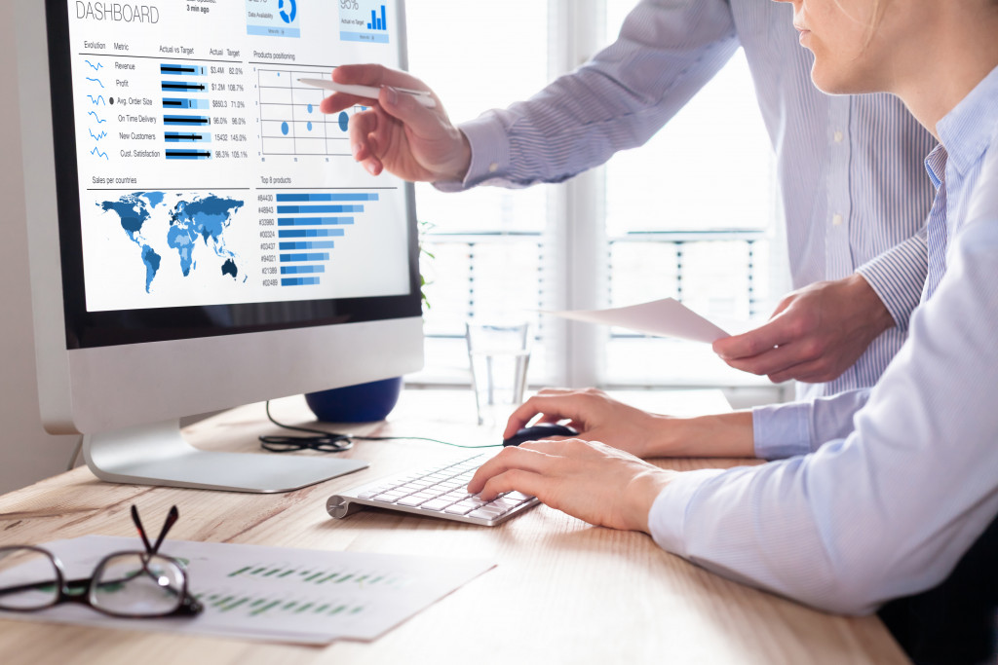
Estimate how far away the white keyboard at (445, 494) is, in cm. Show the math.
Endpoints: (325, 507), (538, 502)
Physical size ≈ 20.5 cm
Size in the image = sqrt((538 - 325)^2 + (507 - 502)^2) = 213 px
Focal length ≈ 820 px
Distance from the camera = focal length * physical size / size in the image = 820 * 20.5 / 213 = 78.9 cm
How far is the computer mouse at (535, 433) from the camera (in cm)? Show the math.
Endpoints: (502, 443), (576, 431)
Physical size ≈ 9.7 cm
Size in the image = sqrt((576 - 502)^2 + (443 - 431)^2) = 75 px
Distance from the camera = focal length * physical size / size in the image = 820 * 9.7 / 75 = 106.1 cm
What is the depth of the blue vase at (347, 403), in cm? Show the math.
Endpoints: (305, 400), (402, 383)
Physical size ≈ 16.8 cm
Size in the image = sqrt((402 - 305)^2 + (400 - 383)^2) = 98 px
Distance from the camera = focal length * physical size / size in the image = 820 * 16.8 / 98 = 140.6 cm
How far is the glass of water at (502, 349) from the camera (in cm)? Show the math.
Endpoints: (474, 322), (482, 424)
Physical size ≈ 17.2 cm
Size in the image = sqrt((482 - 474)^2 + (424 - 322)^2) = 102 px
Distance from the camera = focal length * physical size / size in the image = 820 * 17.2 / 102 = 138.3 cm
